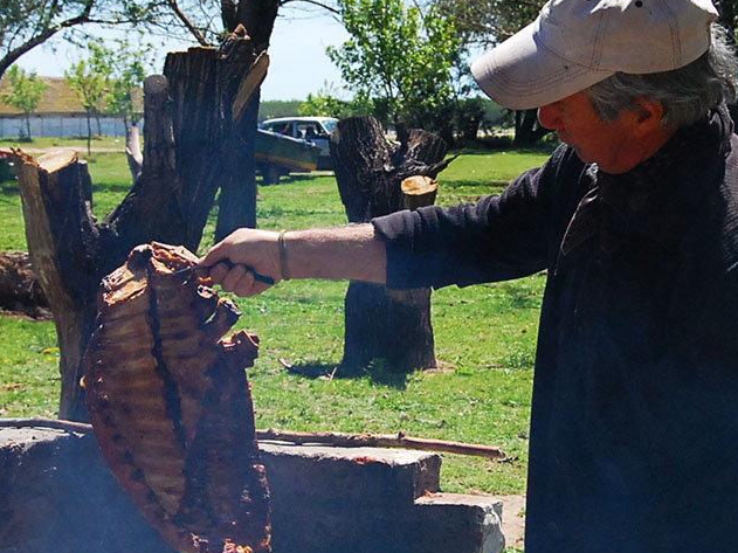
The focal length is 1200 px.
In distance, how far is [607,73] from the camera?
78.6 inches

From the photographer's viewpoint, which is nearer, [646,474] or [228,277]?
[646,474]

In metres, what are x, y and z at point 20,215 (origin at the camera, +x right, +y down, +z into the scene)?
(-5.98, -1.04, 21.03)

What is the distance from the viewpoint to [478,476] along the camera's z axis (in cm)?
650

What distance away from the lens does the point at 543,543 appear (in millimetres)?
2248

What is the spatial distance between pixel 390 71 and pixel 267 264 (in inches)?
975

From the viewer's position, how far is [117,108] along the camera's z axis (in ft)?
135

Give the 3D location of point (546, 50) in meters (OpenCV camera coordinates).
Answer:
(0.31, -0.39, 2.06)

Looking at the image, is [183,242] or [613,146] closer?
[613,146]

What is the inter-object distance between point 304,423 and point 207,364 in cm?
419

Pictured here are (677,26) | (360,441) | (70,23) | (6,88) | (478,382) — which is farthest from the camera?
(6,88)

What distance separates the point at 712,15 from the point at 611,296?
0.51 metres

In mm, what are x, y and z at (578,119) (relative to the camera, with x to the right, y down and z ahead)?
(364, -272, 2082)

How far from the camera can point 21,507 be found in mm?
3579

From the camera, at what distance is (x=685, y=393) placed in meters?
2.03

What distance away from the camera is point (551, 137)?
33778 millimetres

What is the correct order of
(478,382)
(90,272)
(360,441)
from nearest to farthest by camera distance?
1. (360,441)
2. (90,272)
3. (478,382)

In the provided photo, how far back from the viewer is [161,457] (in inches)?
122

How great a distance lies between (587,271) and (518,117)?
34654mm

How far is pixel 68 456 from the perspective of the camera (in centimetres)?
363

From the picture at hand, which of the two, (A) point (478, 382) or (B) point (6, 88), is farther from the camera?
(B) point (6, 88)

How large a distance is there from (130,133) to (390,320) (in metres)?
2.53

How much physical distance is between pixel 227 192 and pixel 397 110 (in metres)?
18.4
